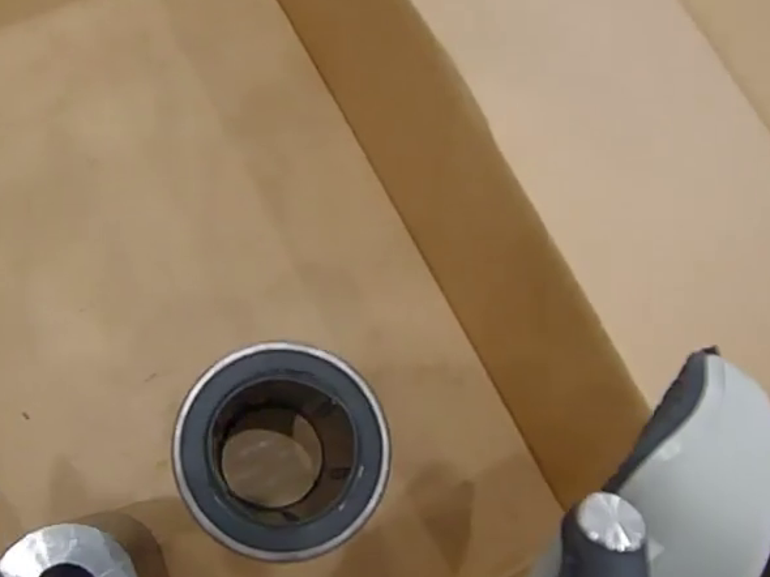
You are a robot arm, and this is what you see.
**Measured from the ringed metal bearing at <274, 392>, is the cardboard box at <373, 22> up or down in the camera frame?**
up

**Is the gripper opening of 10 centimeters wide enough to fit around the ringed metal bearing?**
Yep.

